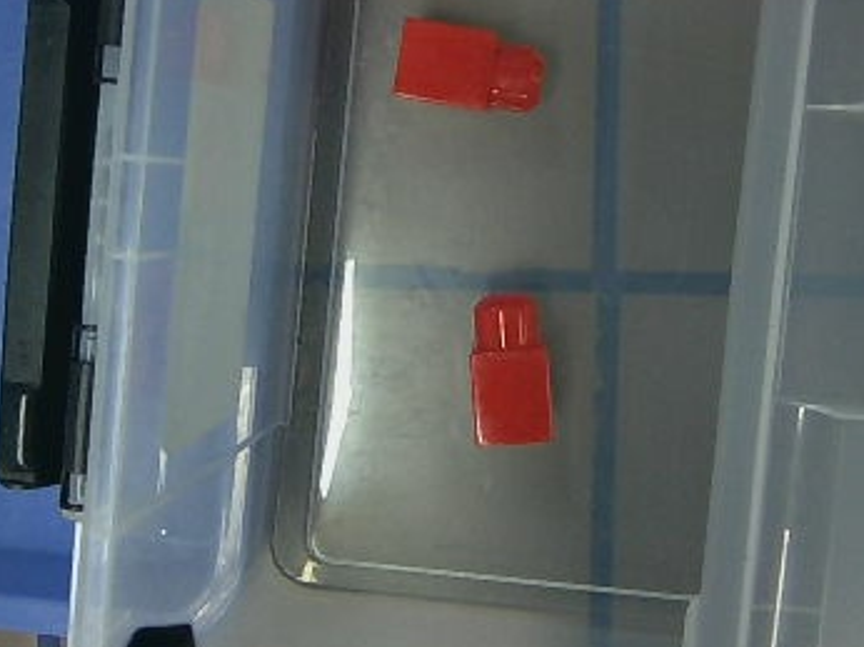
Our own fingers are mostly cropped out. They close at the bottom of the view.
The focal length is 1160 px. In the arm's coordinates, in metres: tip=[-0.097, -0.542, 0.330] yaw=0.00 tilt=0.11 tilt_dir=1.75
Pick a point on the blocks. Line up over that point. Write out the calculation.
Blocks: at (510, 365)
Spot straight below the gripper: (507, 373)
Offset right in the image ≈ 0.001 m
Offset up in the image ≈ 0.003 m
Image right, in the arm's axes = (cos(yaw), sin(yaw)) = (cos(0.00), sin(0.00)) = (1.000, 0.000)
Image up, in the arm's axes = (-sin(yaw), cos(yaw)) = (0.000, 1.000)
Move = offset right * image right + offset up * image up = 0.001 * (1.000, 0.000) + 0.003 * (0.000, 1.000) = (0.001, 0.003) m
Target = tip + move = (-0.097, -0.542) + (0.001, 0.003) = (-0.096, -0.539) m
Length of the move = sqrt(0.001^2 + 0.003^2) = 0.003 m
Lined up before the move (within 0.02 m)? 0.003 < 0.02, so yes
